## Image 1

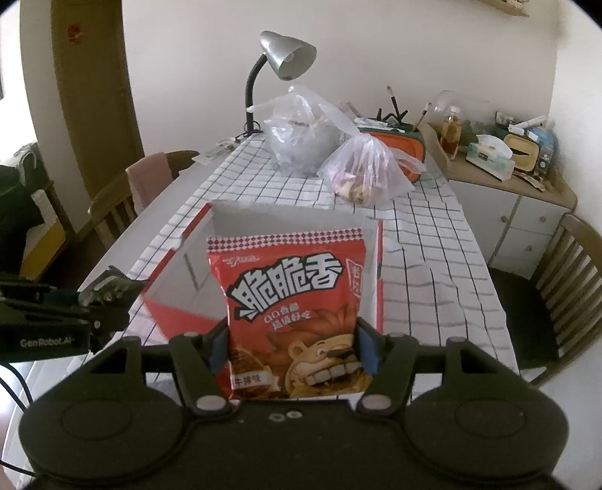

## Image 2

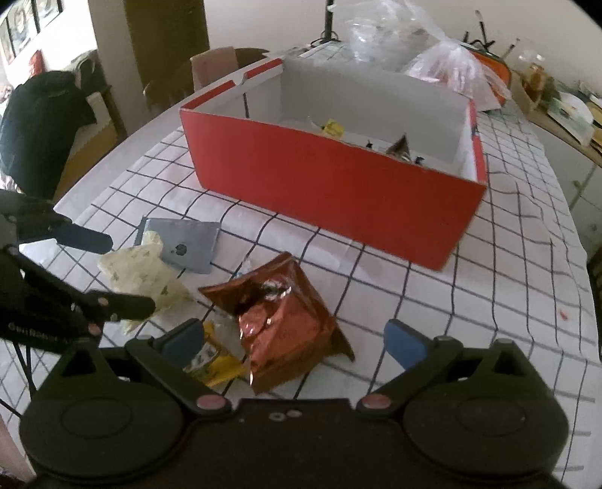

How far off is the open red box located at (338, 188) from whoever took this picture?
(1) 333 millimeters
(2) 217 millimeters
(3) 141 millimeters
2
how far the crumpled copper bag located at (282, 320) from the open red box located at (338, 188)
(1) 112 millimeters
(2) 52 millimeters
1
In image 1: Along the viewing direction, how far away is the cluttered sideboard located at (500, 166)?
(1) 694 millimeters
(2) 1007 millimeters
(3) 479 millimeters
1
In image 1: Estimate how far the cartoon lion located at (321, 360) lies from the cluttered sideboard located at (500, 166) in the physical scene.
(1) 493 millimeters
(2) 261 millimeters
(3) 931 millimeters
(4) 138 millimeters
3
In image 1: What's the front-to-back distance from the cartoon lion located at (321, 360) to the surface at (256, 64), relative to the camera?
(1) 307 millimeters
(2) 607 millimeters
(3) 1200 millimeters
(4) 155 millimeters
2
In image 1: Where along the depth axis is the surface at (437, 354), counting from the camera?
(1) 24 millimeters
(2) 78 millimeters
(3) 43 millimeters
2
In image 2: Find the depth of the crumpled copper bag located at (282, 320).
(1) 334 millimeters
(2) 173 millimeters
2
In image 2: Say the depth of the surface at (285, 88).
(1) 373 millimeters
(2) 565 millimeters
1
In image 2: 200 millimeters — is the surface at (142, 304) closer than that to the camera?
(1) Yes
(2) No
1
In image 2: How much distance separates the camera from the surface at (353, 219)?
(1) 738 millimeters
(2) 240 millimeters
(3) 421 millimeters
2
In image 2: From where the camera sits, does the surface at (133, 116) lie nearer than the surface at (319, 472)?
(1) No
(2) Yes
1
